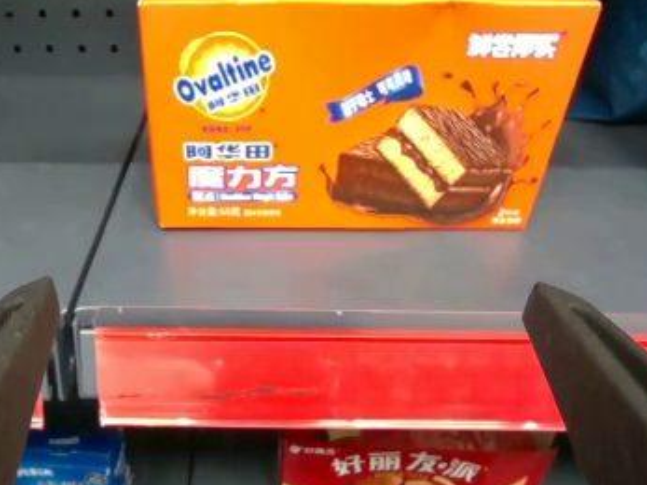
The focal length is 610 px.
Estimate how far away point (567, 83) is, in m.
0.24
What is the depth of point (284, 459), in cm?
55.1
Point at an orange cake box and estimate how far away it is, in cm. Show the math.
Position in the image: (357, 101)
Endpoints: (148, 106), (565, 106)
Size in pixels = 565 - 148 = 417 px
True size: about 17.1 cm
Depth = focal length * true size / size in pixels = 610 * 17.1 / 417 = 25.0 cm
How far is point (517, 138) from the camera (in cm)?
25.8
